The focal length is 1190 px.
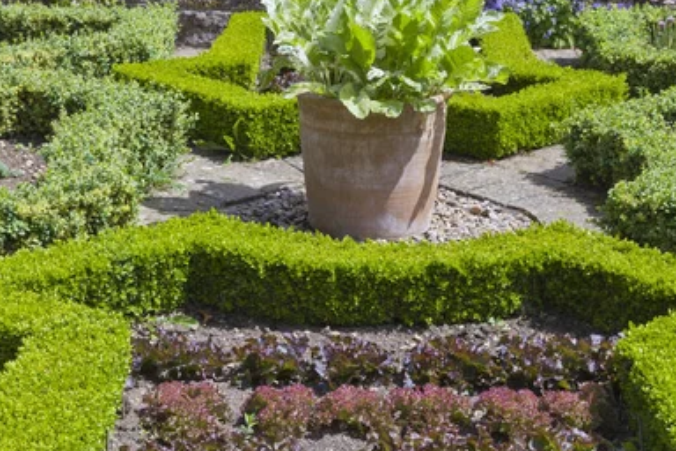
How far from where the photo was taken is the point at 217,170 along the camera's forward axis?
877 centimetres

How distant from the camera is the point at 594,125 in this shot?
8335 mm

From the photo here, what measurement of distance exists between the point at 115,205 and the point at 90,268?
126cm

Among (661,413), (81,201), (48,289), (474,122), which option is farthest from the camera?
(474,122)

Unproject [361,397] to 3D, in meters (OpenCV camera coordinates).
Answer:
(0.10, 0.74, 5.11)

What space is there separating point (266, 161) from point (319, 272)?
310 cm

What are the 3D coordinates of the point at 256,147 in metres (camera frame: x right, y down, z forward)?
(-0.62, -0.59, 8.96)

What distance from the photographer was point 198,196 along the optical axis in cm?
817

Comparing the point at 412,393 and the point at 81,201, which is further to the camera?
the point at 81,201

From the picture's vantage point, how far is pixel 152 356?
5443 millimetres

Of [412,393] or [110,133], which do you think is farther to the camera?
[110,133]

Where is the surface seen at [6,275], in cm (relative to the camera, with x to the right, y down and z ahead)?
(-161, 24, 574)

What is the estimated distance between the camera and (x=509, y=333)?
6025mm

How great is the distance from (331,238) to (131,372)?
65.6 inches

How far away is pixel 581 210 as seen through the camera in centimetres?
802

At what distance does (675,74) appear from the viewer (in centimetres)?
1039

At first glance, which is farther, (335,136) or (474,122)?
(474,122)

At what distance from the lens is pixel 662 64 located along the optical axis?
10442mm

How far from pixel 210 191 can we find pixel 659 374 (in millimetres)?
4160

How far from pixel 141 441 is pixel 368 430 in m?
0.95

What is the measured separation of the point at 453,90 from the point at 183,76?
3.28 m

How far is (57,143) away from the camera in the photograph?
763cm

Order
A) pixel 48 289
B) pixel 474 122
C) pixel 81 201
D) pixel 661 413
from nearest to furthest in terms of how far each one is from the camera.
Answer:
pixel 661 413
pixel 48 289
pixel 81 201
pixel 474 122
